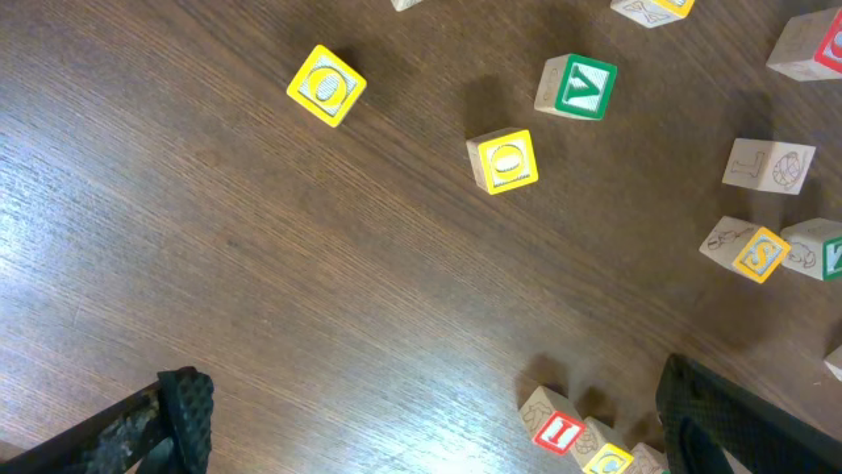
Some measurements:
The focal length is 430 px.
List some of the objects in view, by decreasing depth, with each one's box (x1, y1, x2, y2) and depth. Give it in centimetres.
- wooden toy block: [520, 387, 585, 456]; 29.9 cm
- wooden toy block: [781, 219, 842, 280]; 28.6 cm
- yellow letter block: [733, 228, 791, 283]; 27.8 cm
- wooden toy block: [700, 216, 791, 283]; 27.7 cm
- wooden toy block: [722, 138, 816, 195]; 26.2 cm
- wooden toy block: [767, 7, 842, 82]; 25.0 cm
- wooden toy block: [467, 128, 538, 195]; 24.1 cm
- wooden toy block: [534, 54, 618, 120]; 23.4 cm
- wooden toy block: [287, 45, 367, 128]; 21.9 cm

